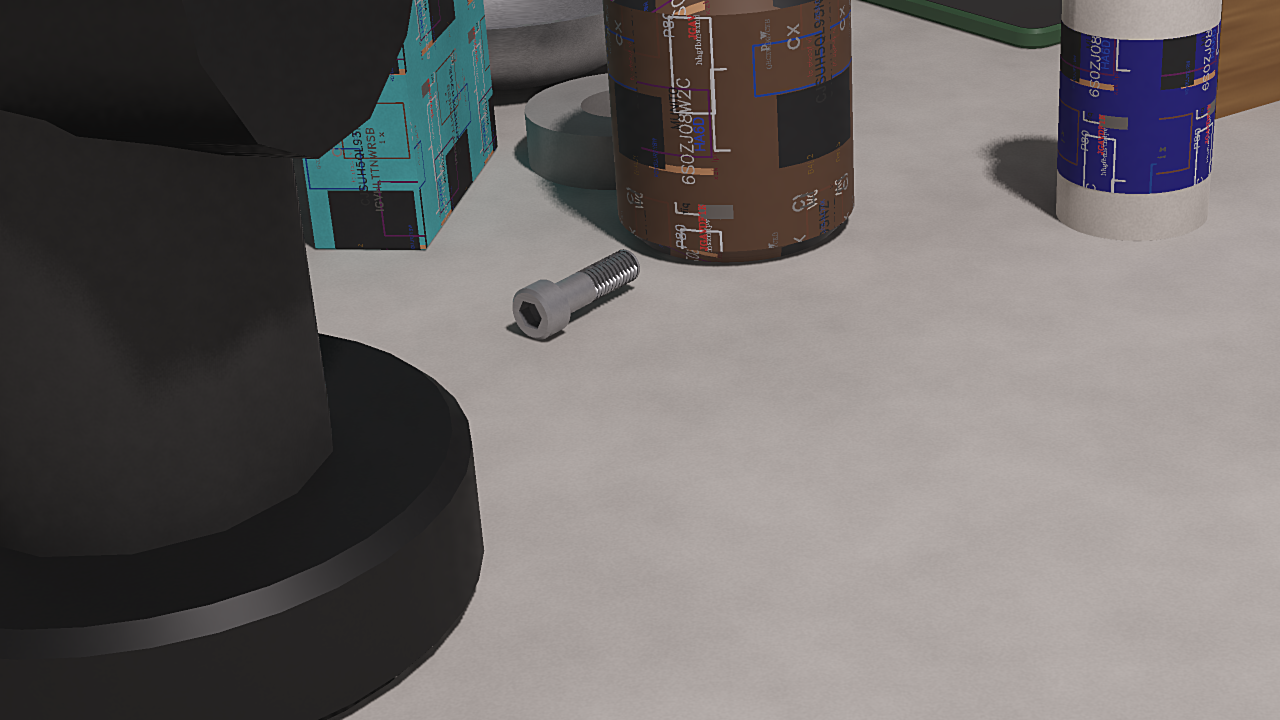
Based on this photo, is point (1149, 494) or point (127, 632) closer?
point (127, 632)

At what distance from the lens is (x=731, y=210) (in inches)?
23.11

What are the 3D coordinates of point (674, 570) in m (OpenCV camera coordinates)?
(0.008, 0.047, 0.443)

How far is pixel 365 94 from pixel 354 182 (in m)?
0.231

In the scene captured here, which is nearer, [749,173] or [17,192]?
[17,192]

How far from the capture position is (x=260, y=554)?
1.285 feet

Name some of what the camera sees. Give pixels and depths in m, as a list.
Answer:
- bolt (571, 294): 0.561 m

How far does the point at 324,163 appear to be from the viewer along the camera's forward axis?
61.7cm

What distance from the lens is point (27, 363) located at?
377 mm

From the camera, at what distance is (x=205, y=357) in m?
0.386

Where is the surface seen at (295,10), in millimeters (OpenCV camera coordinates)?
(-63, -63, 359)

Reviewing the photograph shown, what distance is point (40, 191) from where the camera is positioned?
1.187 feet

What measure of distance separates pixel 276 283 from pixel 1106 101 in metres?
0.285

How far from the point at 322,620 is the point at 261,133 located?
9.8 centimetres

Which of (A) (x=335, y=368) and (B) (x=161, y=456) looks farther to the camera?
(A) (x=335, y=368)

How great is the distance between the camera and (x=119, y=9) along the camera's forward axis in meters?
0.325

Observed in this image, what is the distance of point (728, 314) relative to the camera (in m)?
0.566

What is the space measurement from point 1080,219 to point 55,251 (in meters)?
0.339
